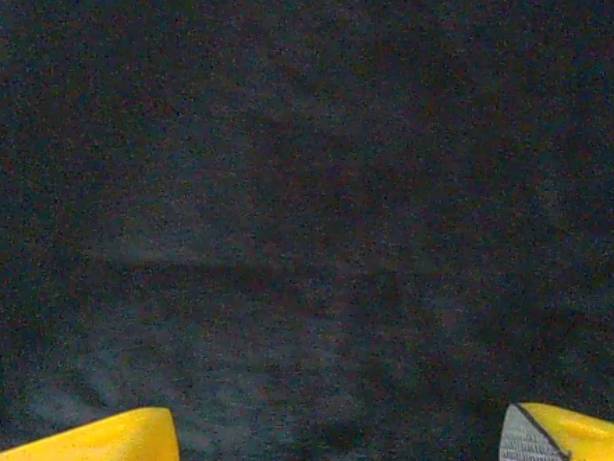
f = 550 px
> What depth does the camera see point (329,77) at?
Its depth is about 0.20 m.
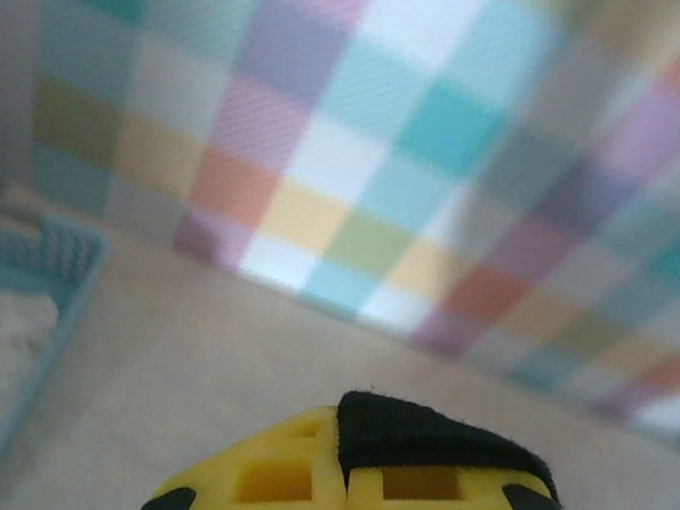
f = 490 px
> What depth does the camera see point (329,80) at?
Its depth is about 0.46 m.
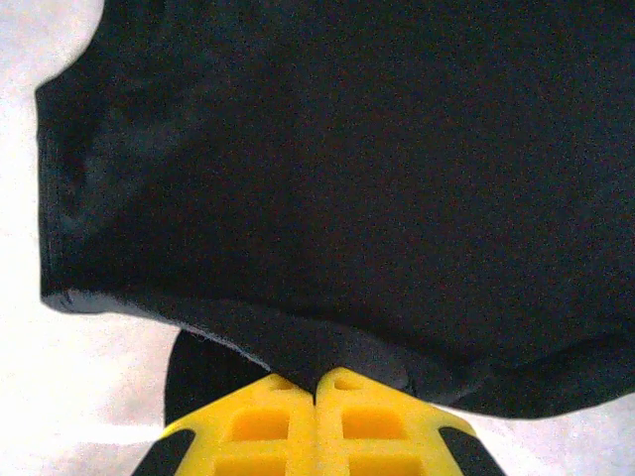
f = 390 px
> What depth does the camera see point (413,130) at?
Its depth is about 0.33 m.
